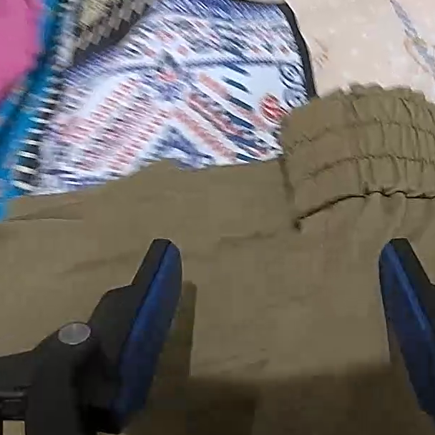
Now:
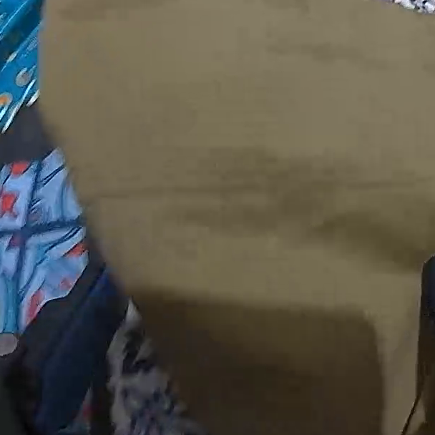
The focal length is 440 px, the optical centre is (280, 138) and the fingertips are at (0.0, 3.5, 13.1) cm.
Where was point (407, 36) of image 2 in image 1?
[235, 205]
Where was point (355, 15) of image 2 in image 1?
[184, 196]
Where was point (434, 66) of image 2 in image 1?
[259, 232]
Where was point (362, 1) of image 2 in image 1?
[193, 175]
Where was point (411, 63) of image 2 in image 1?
[234, 238]
